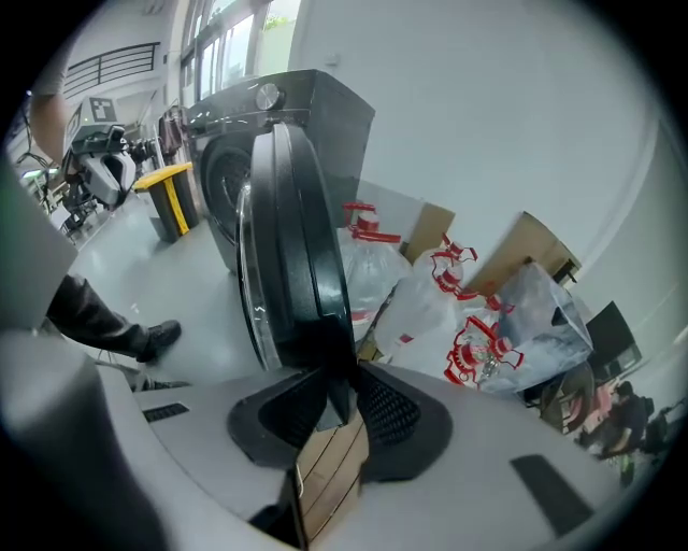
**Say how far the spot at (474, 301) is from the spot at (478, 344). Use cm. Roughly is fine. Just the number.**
52

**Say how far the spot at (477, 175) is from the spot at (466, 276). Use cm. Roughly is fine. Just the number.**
68

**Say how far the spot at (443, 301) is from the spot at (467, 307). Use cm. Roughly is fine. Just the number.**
35

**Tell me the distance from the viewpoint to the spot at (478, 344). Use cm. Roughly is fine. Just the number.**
33

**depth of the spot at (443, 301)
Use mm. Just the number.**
491

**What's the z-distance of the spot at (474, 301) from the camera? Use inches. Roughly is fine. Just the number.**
28

